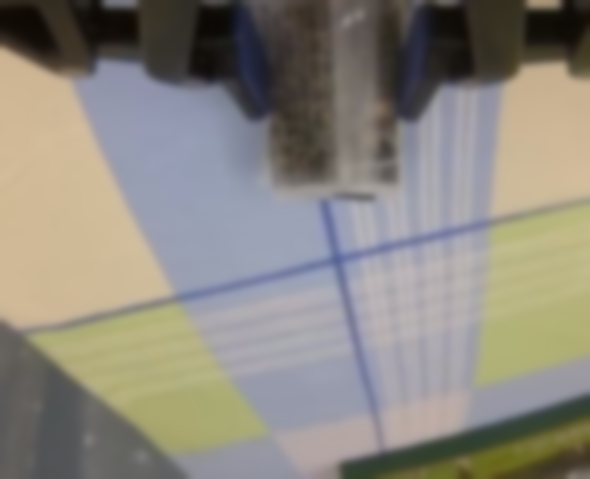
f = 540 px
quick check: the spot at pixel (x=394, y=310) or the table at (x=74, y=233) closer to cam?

the table at (x=74, y=233)

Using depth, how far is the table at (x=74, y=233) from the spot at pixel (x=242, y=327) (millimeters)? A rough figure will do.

100 millimeters

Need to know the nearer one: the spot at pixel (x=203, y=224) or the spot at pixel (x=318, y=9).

the spot at pixel (x=318, y=9)

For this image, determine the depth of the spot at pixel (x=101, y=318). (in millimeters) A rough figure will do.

258 millimeters

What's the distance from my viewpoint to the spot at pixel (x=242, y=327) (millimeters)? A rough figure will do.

277 millimeters

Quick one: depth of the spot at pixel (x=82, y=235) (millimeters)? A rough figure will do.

218 millimeters

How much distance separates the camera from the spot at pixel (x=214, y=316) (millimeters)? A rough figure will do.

267 millimeters

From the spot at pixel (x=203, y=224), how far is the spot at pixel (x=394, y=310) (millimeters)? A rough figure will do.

116 millimeters

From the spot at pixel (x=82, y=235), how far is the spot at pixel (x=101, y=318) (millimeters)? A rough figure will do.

57 millimeters

